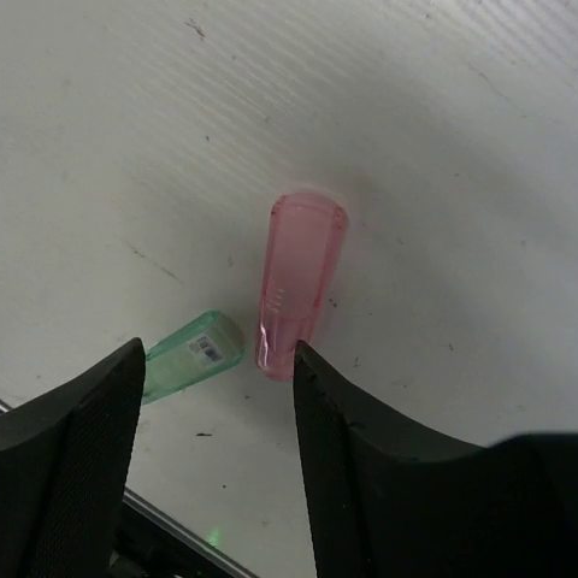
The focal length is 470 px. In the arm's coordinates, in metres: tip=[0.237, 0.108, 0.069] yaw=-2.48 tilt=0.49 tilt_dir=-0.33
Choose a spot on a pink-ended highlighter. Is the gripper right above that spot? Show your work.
Pink-ended highlighter: pixel (307, 223)
Going straight down, the gripper lands at: (259, 279)
Offset right in the picture ≈ 0.019 m
Offset up in the picture ≈ 0.028 m
Picture right, in the arm's axes = (cos(yaw), sin(yaw)) = (cos(-2.48), sin(-2.48)) = (-0.789, -0.614)
Picture up, in the arm's axes = (-sin(yaw), cos(yaw)) = (0.614, -0.789)
Move = offset right × picture right + offset up × picture up = 0.019 × (-0.789, -0.614) + 0.028 × (0.614, -0.789) = (0.002, -0.034) m
New position = tip + move = (0.237, 0.108) + (0.002, -0.034) = (0.239, 0.074) m
Length of the move = √(0.002² + (-0.034)²) = 0.034 m
Lined up (within 0.02 m)? 0.034 ≥ 0.02, so no
